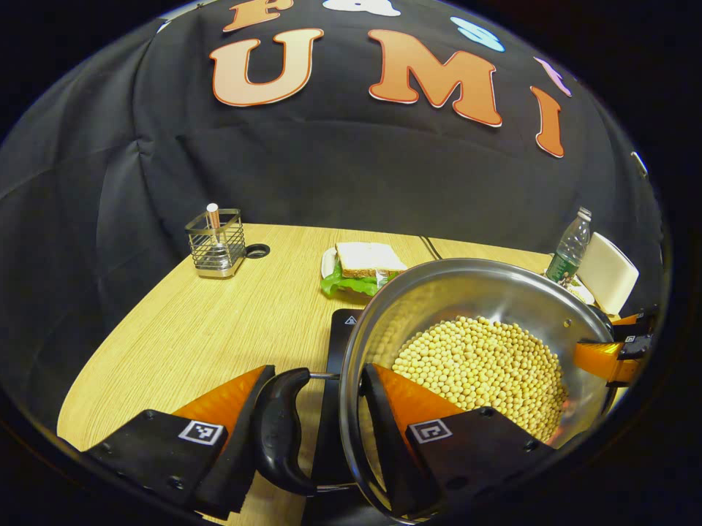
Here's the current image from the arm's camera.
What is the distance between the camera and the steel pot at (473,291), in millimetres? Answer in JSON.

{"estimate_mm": 202}

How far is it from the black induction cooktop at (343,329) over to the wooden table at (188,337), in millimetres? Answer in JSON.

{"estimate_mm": 184}

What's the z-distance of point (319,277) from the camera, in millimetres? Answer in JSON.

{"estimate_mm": 373}

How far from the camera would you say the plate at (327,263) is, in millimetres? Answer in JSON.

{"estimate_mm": 369}

